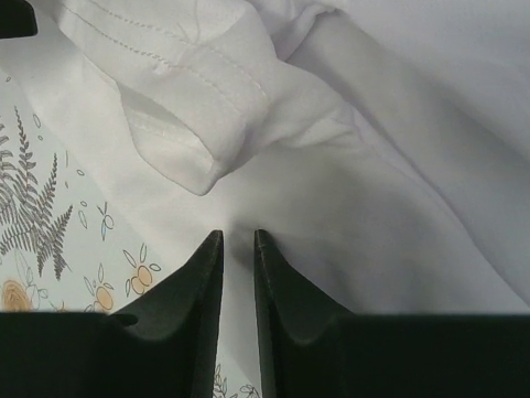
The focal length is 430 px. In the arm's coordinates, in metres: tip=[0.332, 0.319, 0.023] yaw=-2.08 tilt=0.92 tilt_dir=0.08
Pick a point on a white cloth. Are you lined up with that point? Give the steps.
White cloth: pixel (419, 176)
Where the gripper would land if it went straight down: (248, 236)
Gap right in the picture ≈ 0.057 m
Gap up in the picture ≈ 0.026 m
Picture right, in the arm's axes = (cos(yaw), sin(yaw)) = (cos(-2.08), sin(-2.08)) = (-0.487, -0.873)
Picture up, in the arm's axes = (-sin(yaw), cos(yaw)) = (0.873, -0.487)
Move = gap right × picture right + gap up × picture up = 0.057 × (-0.487, -0.873) + 0.026 × (0.873, -0.487) = (-0.005, -0.062) m
New position = tip + move = (0.332, 0.319) + (-0.005, -0.062) = (0.327, 0.257) m
Length of the move = √((-0.005)² + (-0.062)²) = 0.062 m
Lined up (within 0.02 m)? 0.062 ≥ 0.02, so no
